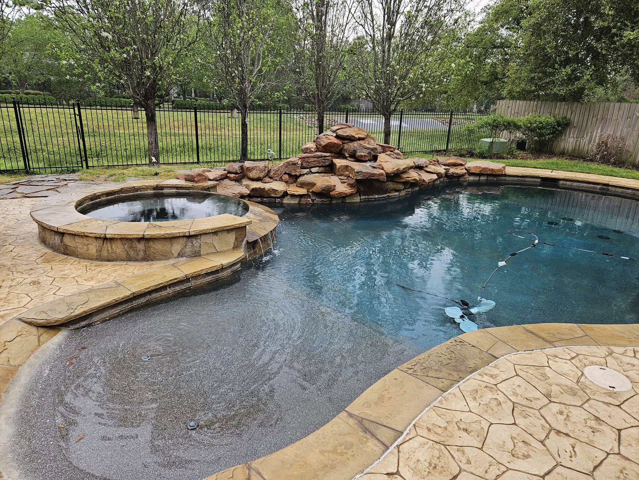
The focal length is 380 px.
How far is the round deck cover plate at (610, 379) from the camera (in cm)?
265.8
